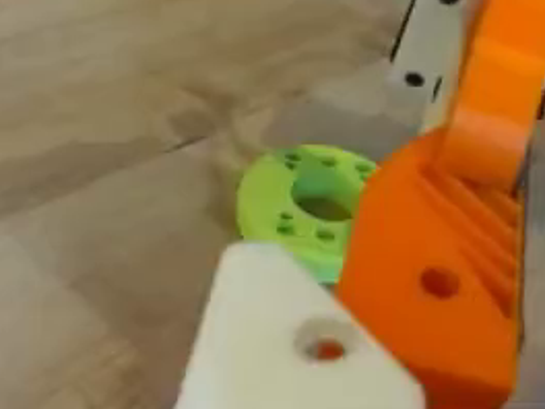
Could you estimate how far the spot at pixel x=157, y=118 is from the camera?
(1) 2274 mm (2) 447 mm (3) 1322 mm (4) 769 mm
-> (2) 447 mm
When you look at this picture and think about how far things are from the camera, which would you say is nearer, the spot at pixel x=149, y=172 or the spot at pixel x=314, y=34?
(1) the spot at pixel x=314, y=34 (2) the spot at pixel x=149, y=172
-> (2) the spot at pixel x=149, y=172
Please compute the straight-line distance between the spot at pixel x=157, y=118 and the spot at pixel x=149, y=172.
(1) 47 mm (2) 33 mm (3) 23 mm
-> (1) 47 mm
